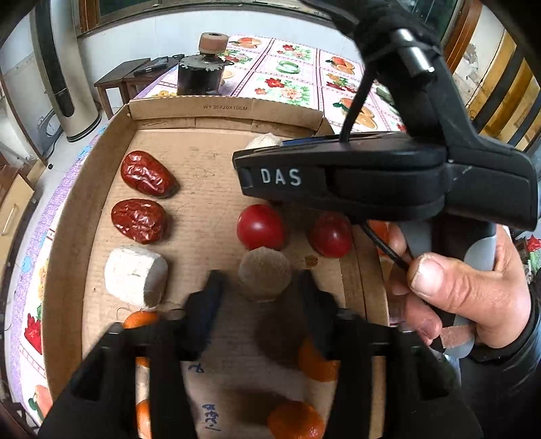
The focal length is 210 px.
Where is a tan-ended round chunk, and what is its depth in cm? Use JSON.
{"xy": [264, 274], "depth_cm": 11.1}
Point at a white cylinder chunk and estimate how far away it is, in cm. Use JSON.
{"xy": [135, 279], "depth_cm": 8.9}
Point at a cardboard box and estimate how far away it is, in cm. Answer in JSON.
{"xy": [223, 108], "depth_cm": 17.6}
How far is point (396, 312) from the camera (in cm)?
13.7
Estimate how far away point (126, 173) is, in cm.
12.6
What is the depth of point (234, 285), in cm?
12.8
